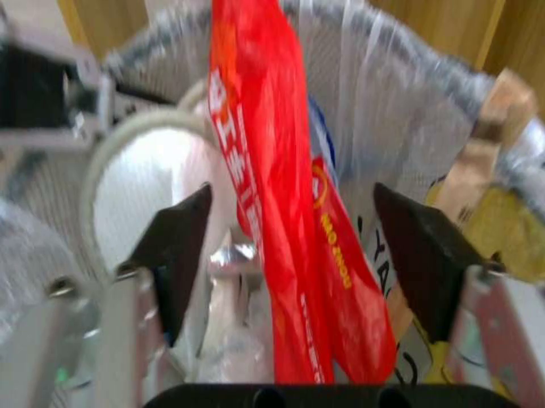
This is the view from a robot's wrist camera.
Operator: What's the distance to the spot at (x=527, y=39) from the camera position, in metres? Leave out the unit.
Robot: 0.441
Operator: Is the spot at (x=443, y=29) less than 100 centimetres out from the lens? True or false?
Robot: True
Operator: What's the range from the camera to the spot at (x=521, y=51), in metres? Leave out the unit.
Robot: 0.452
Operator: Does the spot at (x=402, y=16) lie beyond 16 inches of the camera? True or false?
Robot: True
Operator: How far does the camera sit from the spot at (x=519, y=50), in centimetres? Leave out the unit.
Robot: 45.4
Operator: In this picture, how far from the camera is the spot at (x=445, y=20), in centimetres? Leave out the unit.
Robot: 47.6
